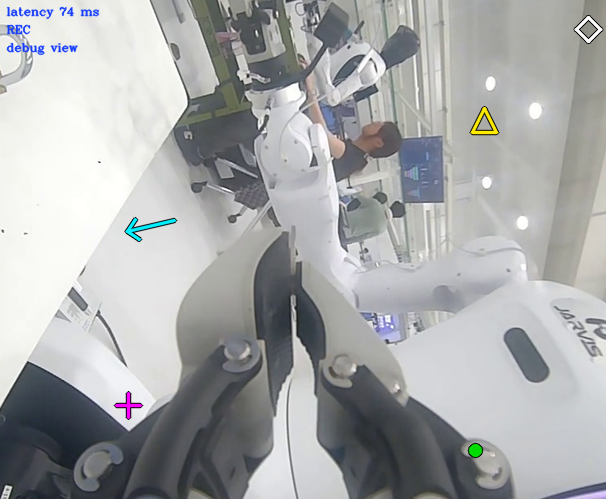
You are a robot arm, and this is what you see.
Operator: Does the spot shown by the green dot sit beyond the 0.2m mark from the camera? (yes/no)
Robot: no
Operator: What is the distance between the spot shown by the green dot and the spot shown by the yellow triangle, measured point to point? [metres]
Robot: 5.74
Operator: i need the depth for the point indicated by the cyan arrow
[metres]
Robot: 1.57
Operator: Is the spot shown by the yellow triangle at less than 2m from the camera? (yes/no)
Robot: no
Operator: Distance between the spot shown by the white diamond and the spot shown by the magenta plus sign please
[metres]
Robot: 4.63
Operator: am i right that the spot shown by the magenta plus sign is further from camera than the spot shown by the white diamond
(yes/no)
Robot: no
